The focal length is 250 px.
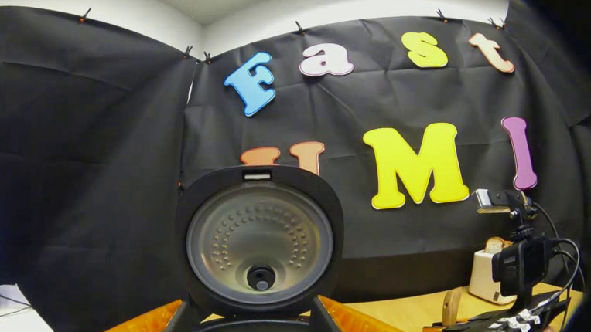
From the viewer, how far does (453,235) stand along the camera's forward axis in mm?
633

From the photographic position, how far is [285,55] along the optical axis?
1022 millimetres

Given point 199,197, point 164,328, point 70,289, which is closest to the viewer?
point 164,328

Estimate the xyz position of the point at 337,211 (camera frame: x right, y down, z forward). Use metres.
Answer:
(0.053, 0.063, 0.296)

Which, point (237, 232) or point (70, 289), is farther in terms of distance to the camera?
point (70, 289)

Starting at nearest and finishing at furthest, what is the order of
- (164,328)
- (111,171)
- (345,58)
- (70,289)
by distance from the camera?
1. (164,328)
2. (70,289)
3. (111,171)
4. (345,58)

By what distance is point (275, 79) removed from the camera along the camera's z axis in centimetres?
100.3

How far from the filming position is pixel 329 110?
2.892 feet

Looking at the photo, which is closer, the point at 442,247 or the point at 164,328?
the point at 164,328

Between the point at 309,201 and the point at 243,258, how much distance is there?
0.130 m

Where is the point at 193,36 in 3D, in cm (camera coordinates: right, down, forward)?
(-79.3, -130.9, 170.9)

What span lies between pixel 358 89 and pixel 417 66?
27.6 cm

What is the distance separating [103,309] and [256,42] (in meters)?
1.498

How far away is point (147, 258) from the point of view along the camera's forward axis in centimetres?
73.7

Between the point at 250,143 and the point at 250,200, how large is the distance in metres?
0.694

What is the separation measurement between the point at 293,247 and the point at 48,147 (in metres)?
0.804

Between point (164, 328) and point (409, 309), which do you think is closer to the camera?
point (164, 328)

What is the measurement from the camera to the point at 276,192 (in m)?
0.293

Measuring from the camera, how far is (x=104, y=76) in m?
0.672

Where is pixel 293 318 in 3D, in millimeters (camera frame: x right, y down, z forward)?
(7, 236, 278)

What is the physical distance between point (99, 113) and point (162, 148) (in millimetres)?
332

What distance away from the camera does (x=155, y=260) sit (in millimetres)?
763

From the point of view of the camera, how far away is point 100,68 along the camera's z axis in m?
0.653
